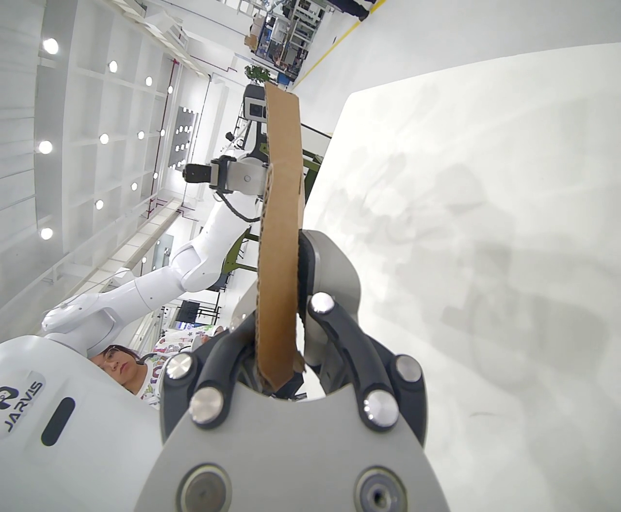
Need depth of the spot at pixel (180, 82) from the camera. Report lengths in inches. Round it. Return JSON.
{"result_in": 191}

For the log: distance between the spot at pixel (323, 346) and the spot at pixel (519, 27) in inches? Round it. Return JSON.
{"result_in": 56}

Depth estimate for the spot at pixel (133, 444), please. Report lengths in inches. Round it. Return JSON.
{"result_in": 13}

From the camera, how far is the spot at pixel (456, 466) in inches? Round it. Return JSON.
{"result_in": 7}

How much deeper does the spot at pixel (154, 111) sit in the image than the spot at pixel (92, 337) in inches? Round it. Return JSON.
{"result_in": 175}

